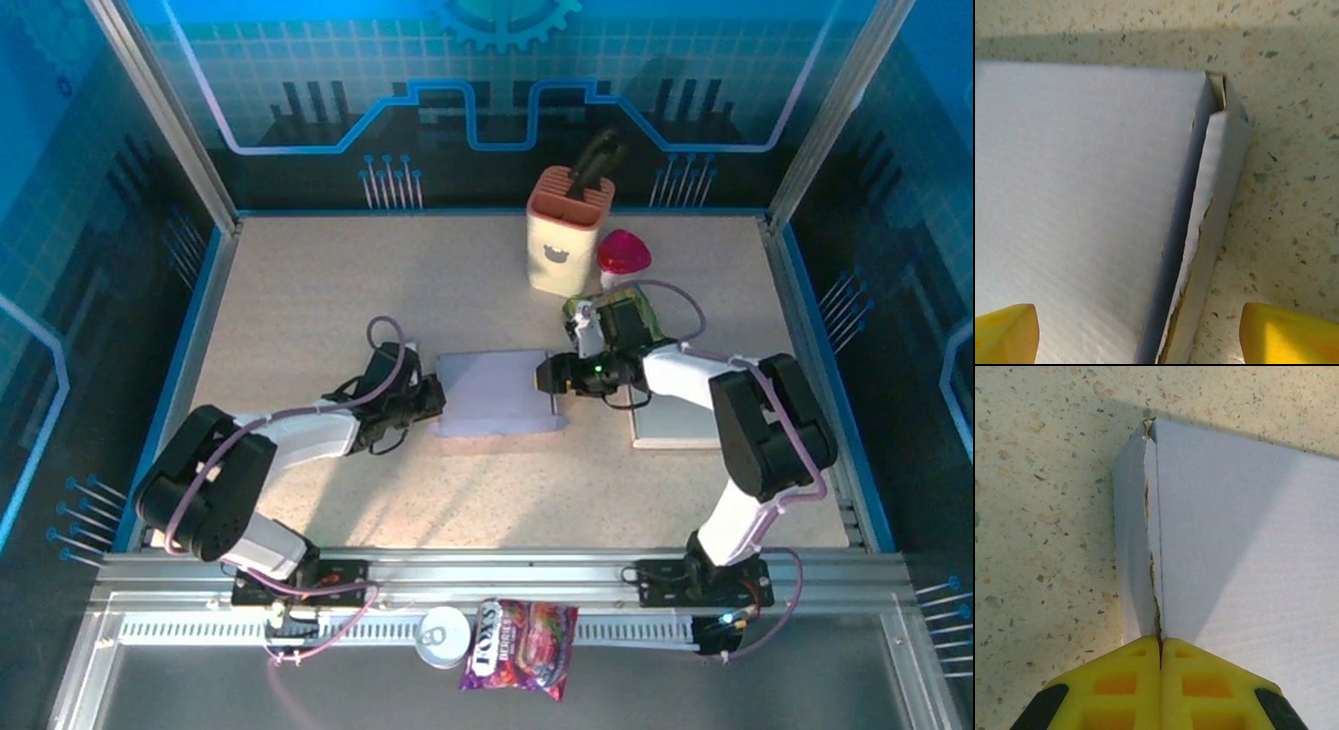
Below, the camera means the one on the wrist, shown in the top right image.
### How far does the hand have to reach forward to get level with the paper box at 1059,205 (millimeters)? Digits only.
43

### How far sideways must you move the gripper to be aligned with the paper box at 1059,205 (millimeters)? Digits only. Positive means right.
-31

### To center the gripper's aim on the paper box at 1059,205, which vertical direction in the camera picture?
up

